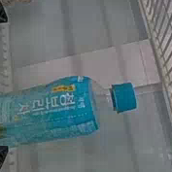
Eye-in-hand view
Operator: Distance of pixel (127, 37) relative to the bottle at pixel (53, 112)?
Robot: 10 inches
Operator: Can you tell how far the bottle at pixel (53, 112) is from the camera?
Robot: 8 inches
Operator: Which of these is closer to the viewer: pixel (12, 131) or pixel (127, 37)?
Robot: Pixel (12, 131)
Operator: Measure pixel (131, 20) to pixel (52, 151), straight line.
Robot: 11 inches
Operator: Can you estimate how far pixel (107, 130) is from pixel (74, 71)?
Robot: 5 inches
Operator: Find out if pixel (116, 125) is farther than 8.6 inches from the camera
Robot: Yep
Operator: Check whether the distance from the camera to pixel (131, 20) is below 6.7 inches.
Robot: Nope
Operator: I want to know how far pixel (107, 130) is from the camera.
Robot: 15 inches
